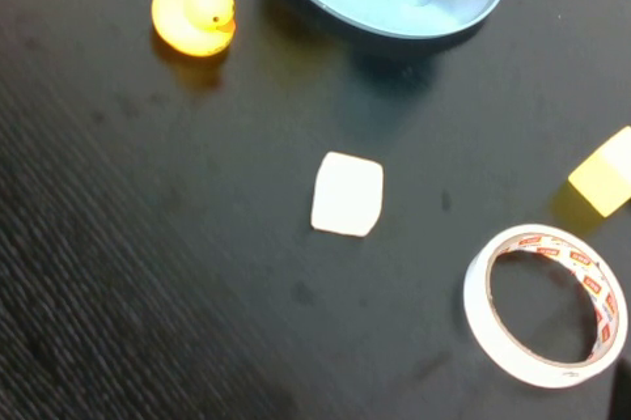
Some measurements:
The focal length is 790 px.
Give me the range from the camera to the tape roll at [549, 242]. Roughly is fine. Say it as you would aloud.
Forty-eight centimetres.

Can you estimate how wide the tape roll at [549, 242] actually is? Roughly is fine. Say it as you would aloud.
Nine centimetres.

